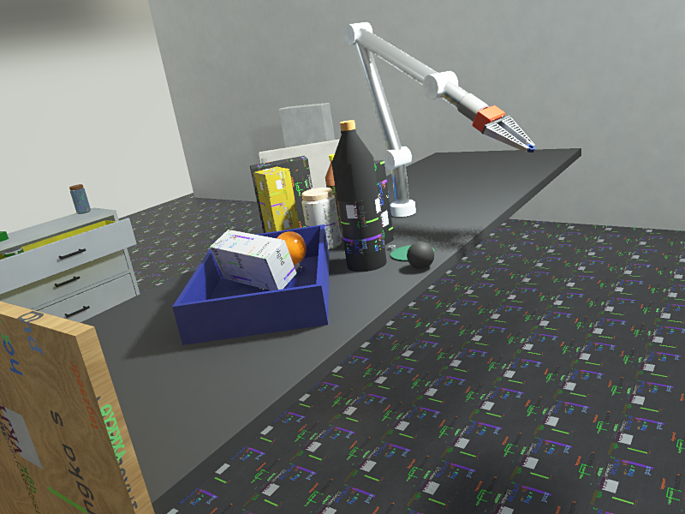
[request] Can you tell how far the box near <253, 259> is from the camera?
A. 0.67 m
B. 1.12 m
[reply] B
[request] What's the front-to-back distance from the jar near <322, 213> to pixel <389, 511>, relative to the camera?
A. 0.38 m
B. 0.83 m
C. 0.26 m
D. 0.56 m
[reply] C
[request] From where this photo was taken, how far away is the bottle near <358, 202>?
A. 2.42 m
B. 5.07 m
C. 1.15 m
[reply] C
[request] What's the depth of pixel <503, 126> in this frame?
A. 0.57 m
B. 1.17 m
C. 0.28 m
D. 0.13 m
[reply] B
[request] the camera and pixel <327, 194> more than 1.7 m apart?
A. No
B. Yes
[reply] A
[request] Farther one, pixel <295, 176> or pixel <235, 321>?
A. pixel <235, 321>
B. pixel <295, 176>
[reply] B
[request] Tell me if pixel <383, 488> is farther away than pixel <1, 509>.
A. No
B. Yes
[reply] B
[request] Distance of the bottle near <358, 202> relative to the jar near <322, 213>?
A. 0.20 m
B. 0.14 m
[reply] A
